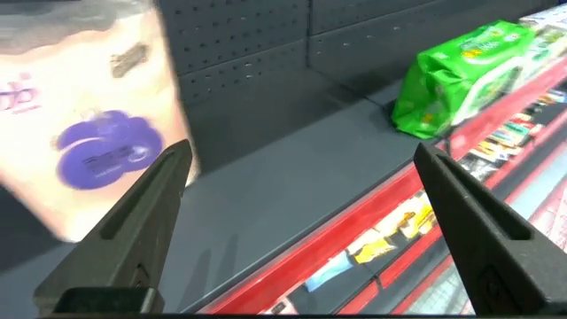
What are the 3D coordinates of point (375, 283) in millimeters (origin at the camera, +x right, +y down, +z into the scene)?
(227, 287, 710)

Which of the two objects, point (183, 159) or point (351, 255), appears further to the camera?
point (351, 255)

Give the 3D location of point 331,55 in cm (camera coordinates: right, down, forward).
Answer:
(10.6, -23.2, 62.3)

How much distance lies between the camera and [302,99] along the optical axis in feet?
1.625

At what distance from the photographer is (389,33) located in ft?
2.305

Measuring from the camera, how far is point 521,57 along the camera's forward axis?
398 mm

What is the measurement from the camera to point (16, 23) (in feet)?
0.618

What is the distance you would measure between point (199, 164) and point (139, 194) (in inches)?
11.63

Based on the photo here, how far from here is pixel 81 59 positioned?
21.3 centimetres

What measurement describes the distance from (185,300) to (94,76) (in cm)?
20.0

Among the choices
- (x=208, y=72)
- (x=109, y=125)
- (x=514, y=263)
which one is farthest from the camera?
(x=208, y=72)

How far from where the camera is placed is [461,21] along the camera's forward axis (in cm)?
77.1

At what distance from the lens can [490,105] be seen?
45.2 centimetres

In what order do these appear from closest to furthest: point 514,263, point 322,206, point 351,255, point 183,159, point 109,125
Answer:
point 514,263, point 183,159, point 109,125, point 322,206, point 351,255

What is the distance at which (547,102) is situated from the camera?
120.8cm

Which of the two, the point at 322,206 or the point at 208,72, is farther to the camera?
the point at 208,72

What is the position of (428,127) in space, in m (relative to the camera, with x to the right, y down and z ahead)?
(0.200, -0.051, 0.398)

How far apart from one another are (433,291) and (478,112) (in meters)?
0.972

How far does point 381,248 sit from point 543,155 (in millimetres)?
1083

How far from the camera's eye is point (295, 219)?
318 millimetres

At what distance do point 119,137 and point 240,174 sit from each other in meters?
0.147

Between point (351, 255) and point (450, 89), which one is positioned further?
point (351, 255)

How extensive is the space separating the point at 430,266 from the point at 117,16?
1237 mm
